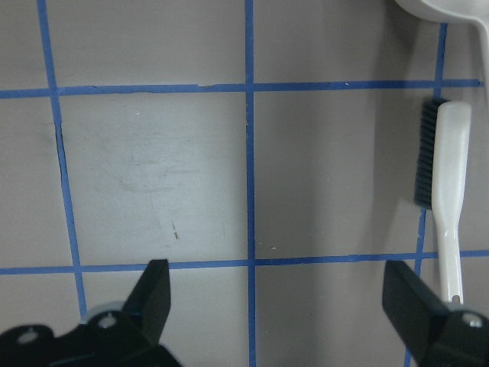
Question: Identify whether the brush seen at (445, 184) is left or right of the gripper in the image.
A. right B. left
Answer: A

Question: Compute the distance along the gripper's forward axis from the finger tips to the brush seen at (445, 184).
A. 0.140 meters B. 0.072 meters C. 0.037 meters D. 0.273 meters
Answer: D

